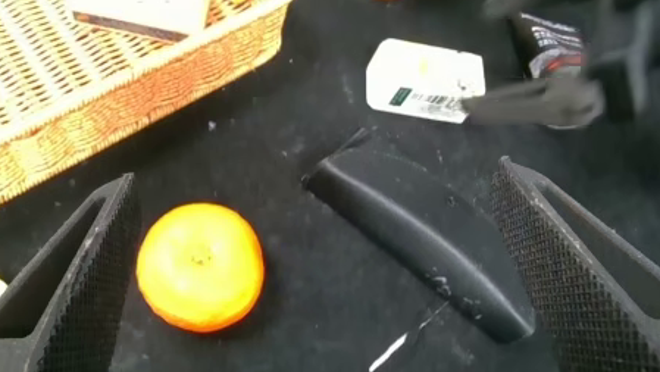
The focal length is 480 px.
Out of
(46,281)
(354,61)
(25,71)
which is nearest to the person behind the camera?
(46,281)

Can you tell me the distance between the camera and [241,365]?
0.285 meters

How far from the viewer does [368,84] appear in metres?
0.377

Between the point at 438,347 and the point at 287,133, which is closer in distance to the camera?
the point at 438,347

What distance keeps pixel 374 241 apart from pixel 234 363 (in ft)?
0.417

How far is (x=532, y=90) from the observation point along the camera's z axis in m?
0.292

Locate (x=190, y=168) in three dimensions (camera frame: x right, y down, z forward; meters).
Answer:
(-0.098, -0.012, 0.325)

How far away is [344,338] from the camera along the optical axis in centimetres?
31.0

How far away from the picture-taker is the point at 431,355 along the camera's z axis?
0.322 meters

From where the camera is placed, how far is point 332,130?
36.9cm

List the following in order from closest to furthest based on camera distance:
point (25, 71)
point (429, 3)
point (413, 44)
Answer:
1. point (25, 71)
2. point (413, 44)
3. point (429, 3)

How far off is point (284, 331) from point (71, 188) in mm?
169

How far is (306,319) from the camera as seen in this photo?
0.308m

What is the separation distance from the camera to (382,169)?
32.7cm

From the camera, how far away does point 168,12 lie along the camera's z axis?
0.336 meters

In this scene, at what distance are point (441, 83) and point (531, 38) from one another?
127 millimetres

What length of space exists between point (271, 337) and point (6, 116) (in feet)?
0.744

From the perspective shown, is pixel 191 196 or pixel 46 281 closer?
pixel 46 281

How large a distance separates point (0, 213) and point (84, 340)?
0.256 meters

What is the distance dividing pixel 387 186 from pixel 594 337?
9.21 inches

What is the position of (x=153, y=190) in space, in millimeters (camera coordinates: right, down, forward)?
(-120, 3, 312)

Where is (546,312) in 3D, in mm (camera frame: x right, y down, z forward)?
(45, 27, 104)

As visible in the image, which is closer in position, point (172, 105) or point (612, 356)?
point (612, 356)
